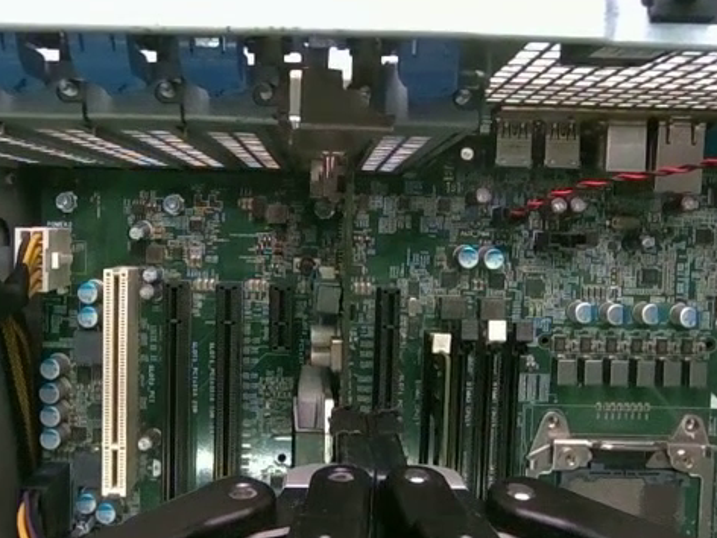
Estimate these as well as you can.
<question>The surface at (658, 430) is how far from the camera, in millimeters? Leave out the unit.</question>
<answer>245</answer>
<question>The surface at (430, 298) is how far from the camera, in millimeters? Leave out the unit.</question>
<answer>237</answer>
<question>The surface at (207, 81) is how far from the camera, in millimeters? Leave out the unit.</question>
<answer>113</answer>
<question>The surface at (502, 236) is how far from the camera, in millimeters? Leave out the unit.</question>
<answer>237</answer>
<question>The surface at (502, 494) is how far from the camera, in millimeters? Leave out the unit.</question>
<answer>104</answer>
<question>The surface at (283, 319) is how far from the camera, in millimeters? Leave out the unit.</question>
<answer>227</answer>
